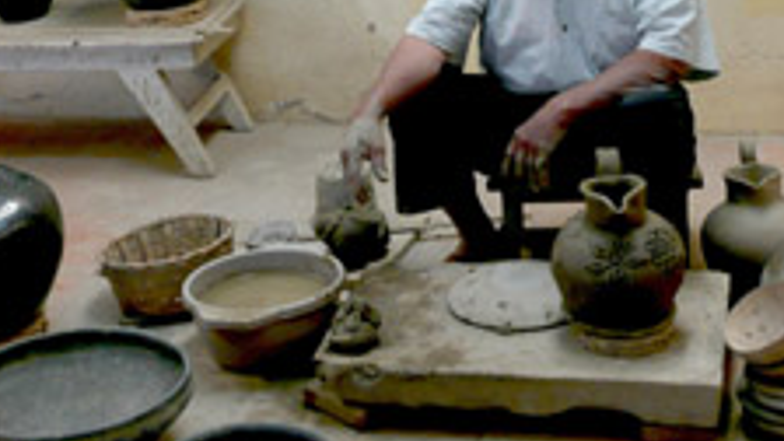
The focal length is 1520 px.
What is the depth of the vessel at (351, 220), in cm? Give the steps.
Endpoints: (346, 175), (346, 268)
True span ~ 18.5 cm
Span in the image = 268 - 175 = 93 px
Distance = focal length * true span / span in the image = 1520 * 18.5 / 93 = 302.4 cm
